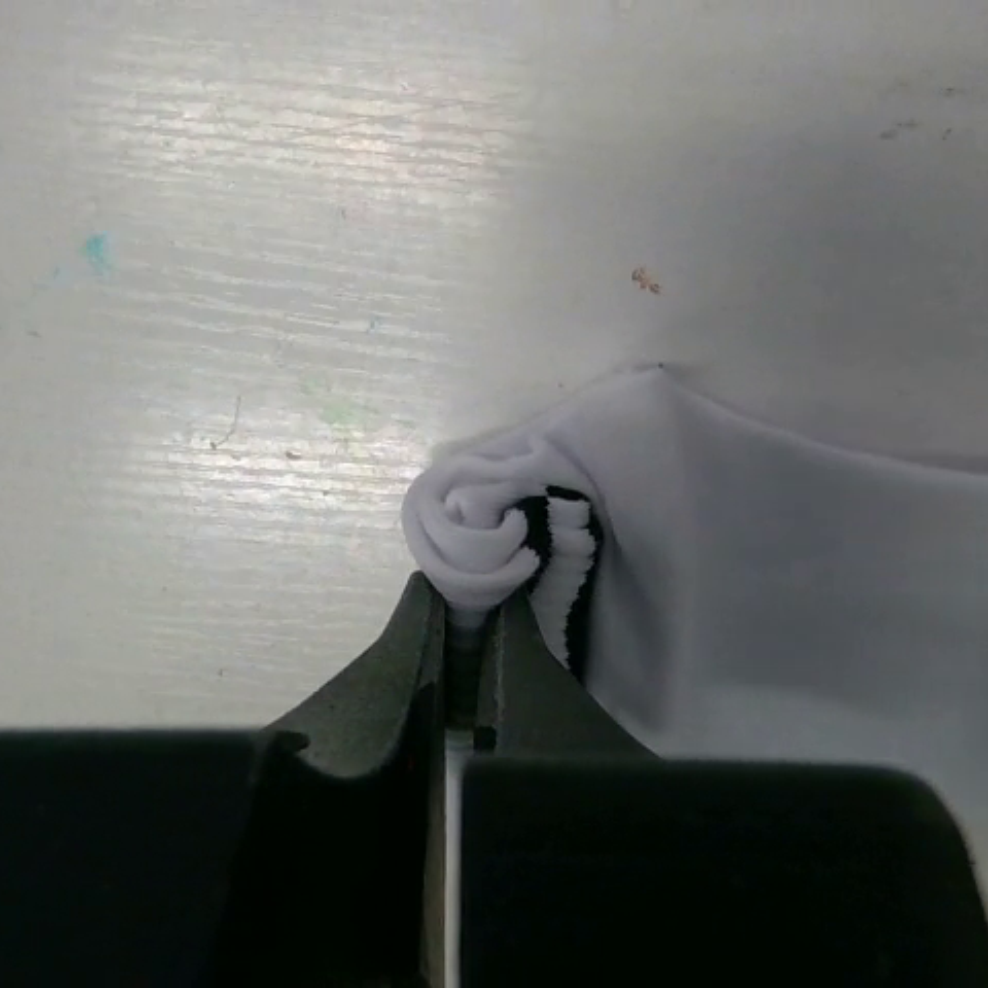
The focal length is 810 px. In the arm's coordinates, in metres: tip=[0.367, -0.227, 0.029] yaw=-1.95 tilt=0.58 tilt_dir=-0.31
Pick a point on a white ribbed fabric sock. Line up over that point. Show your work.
White ribbed fabric sock: pixel (809, 602)
Spot straight below the gripper: (488, 555)
Error right in the picture ≈ 0.066 m
Error up in the picture ≈ -0.007 m
Picture right, in the arm's axes = (cos(yaw), sin(yaw)) = (cos(-1.95), sin(-1.95)) = (-0.370, -0.929)
Picture up, in the arm's axes = (-sin(yaw), cos(yaw)) = (0.929, -0.370)
Move = error right × picture right + error up × picture up = 0.066 × (-0.370, -0.929) + (-0.007) × (0.929, -0.370) = (-0.031, -0.059) m
New position = tip + move = (0.367, -0.227) + (-0.031, -0.059) = (0.336, -0.286) m
Distance to move = √((-0.031)² + (-0.059)²) = 0.067 m
Lined up already (within 0.02 m)? 0.067 ≥ 0.02, so no
